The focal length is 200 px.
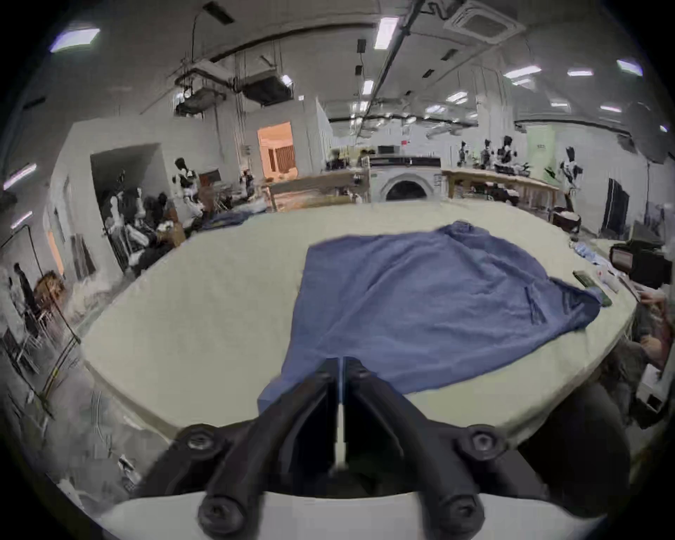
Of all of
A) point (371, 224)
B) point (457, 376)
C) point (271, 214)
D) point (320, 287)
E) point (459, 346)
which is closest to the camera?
point (457, 376)

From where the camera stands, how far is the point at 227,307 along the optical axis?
361mm

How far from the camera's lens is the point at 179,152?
329.9 centimetres

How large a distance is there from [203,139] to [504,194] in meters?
7.600

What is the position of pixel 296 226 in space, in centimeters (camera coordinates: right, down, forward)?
(-17.0, -17.9, 79.2)

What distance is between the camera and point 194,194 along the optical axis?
2892 mm

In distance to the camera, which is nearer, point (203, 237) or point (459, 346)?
point (459, 346)

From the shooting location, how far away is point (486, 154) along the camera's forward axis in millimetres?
3709

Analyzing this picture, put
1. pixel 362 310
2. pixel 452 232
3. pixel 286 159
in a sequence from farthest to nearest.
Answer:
pixel 286 159
pixel 452 232
pixel 362 310

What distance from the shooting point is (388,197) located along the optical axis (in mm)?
1466

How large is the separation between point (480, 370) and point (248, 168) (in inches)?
268.69

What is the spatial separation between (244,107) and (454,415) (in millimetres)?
7546

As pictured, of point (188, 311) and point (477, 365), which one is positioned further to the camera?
point (188, 311)

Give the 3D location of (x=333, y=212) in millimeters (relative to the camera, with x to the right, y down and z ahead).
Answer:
(-20, -285, 950)

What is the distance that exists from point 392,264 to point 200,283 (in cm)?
48.9

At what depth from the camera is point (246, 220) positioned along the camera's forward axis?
1002 mm

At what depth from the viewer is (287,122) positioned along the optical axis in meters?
4.940

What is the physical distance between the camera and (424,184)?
4.536ft

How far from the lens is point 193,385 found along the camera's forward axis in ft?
0.682

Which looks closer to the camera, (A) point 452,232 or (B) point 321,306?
(B) point 321,306

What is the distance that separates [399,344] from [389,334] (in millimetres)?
22

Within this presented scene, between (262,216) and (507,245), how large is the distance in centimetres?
111.6

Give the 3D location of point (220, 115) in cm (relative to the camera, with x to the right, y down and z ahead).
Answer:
(-343.2, -454.5, 404.1)
